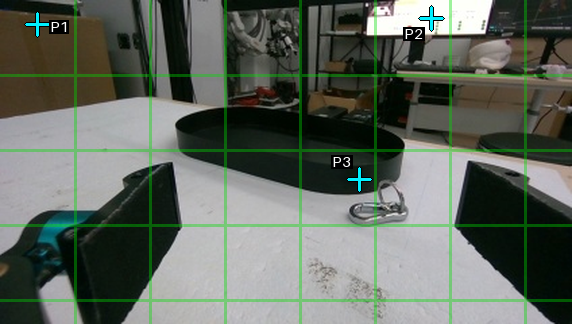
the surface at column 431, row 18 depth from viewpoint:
1.479 m
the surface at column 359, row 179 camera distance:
0.267 m
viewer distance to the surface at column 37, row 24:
1.488 m
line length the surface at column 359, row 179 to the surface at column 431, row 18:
1.577 m
